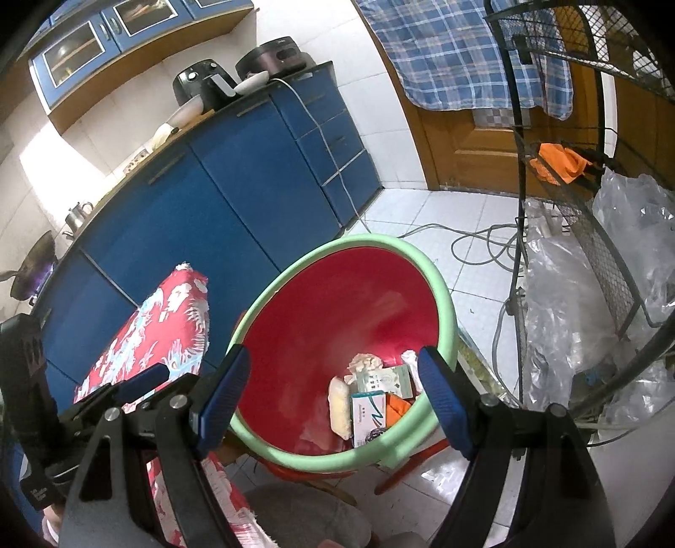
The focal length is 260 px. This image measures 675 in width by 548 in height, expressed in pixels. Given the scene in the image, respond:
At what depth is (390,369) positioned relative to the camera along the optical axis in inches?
15.40

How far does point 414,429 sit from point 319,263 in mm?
224

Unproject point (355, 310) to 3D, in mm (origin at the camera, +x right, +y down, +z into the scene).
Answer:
(28, 44, 374)

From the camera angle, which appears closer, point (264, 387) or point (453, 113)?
point (264, 387)

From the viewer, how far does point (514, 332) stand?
23.84 inches

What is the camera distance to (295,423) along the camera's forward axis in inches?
11.95

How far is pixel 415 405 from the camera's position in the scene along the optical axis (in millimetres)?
157

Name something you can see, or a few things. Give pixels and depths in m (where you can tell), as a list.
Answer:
- yellow sponge [340, 407]: 0.347 m
- cable [475, 263]

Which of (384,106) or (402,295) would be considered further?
(384,106)

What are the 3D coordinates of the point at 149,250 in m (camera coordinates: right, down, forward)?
(-0.572, -0.090, 0.643)

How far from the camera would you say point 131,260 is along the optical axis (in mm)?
602

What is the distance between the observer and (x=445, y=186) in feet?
3.760

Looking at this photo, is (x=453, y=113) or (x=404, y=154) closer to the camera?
(x=453, y=113)

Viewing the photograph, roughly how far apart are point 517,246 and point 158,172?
100.4 centimetres

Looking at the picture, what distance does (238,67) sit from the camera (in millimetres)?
823

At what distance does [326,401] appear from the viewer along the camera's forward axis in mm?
388

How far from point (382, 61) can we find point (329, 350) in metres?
1.121

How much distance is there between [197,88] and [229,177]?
0.463 m
